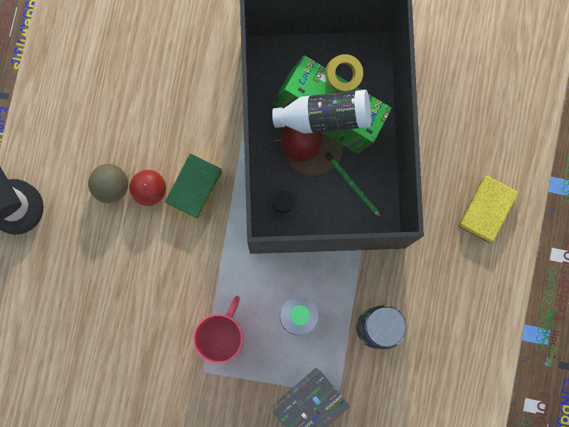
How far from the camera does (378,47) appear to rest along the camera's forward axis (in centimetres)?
182.0

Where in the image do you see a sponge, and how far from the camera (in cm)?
(193, 186), 175.6 cm

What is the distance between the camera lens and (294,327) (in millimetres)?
1648

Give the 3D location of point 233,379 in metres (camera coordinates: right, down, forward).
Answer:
(-0.084, 0.274, 1.754)

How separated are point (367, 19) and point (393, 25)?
58mm

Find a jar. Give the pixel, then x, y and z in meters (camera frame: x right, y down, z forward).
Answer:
(381, 327), at (0.148, 0.173, 1.620)

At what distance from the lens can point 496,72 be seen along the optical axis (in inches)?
71.68

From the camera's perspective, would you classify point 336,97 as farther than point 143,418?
No

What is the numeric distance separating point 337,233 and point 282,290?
0.134 m

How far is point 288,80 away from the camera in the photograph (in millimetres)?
1665

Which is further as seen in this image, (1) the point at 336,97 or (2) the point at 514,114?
(2) the point at 514,114

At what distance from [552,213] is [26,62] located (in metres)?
1.406

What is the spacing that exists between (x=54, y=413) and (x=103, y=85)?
55.5cm

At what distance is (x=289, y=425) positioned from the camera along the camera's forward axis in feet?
5.221

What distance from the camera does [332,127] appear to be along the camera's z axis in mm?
1598

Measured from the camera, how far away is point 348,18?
173.7 centimetres

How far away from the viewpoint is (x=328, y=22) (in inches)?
69.16

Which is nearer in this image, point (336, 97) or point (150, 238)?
point (336, 97)

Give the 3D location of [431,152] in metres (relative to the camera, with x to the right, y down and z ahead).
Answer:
(0.249, -0.103, 1.803)
